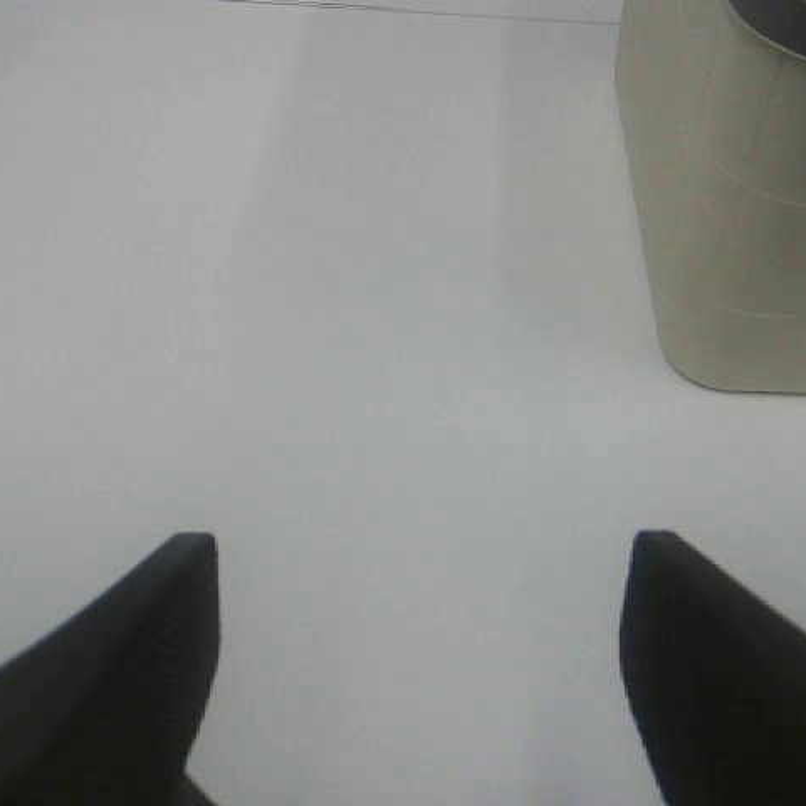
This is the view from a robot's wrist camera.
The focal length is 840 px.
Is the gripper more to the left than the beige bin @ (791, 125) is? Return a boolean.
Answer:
true
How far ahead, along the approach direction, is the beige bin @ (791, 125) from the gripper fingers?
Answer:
Estimated 218 mm.
